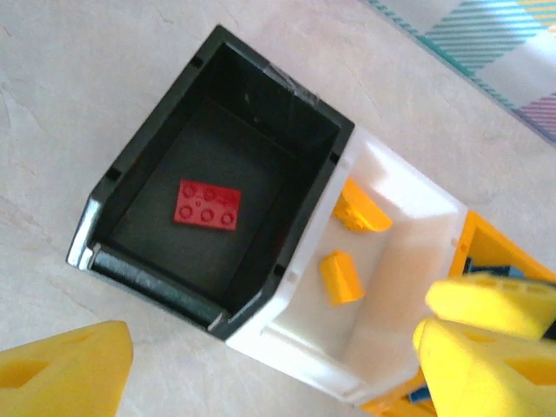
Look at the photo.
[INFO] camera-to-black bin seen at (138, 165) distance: 207 millimetres.
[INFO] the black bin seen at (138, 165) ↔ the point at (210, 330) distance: 121 millimetres.
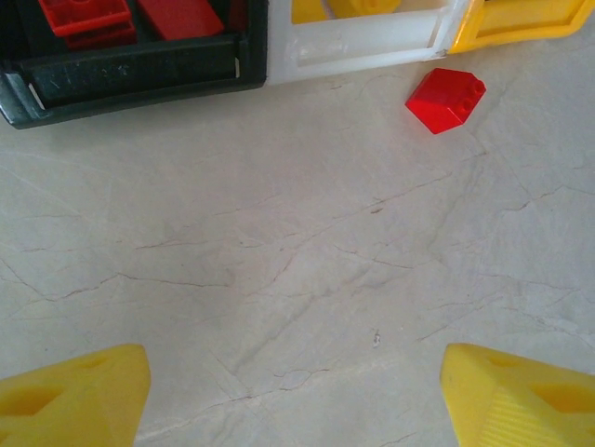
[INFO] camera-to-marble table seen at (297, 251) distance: 226 millimetres.
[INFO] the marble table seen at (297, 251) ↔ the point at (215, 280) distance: 53 millimetres.
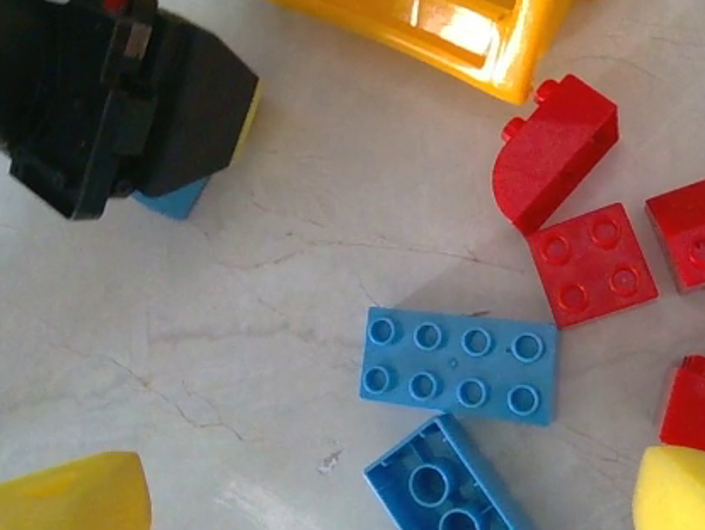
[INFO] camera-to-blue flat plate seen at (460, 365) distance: 217 millimetres.
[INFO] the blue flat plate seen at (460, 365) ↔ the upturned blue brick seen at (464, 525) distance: 50 millimetres.
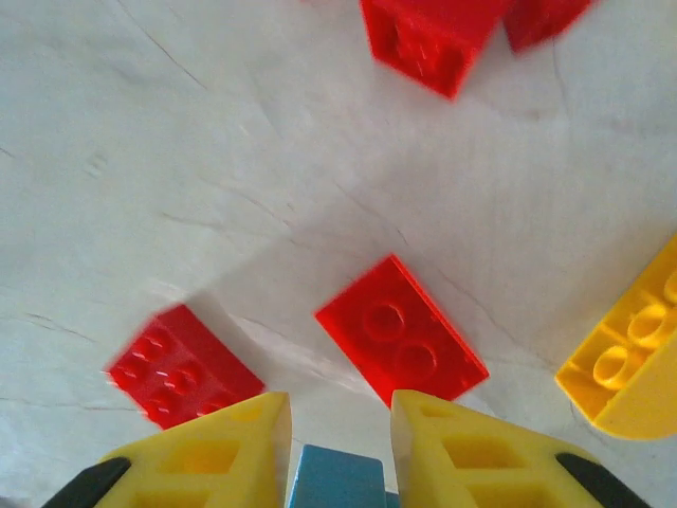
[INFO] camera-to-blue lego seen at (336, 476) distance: 86 millimetres.
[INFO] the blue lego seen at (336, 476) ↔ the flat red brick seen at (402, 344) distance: 51 millimetres.
